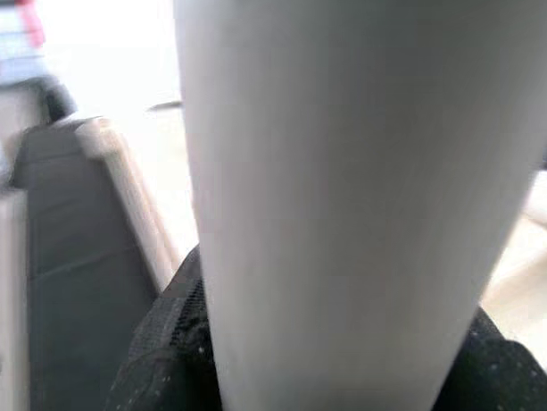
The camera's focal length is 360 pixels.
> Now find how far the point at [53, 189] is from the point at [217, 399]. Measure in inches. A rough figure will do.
16
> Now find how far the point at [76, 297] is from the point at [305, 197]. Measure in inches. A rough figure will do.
11
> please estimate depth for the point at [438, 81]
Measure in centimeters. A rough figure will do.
4
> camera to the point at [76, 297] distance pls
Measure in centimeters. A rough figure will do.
28
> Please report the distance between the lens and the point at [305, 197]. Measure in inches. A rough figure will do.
2
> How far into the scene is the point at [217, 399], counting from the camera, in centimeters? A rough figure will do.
6
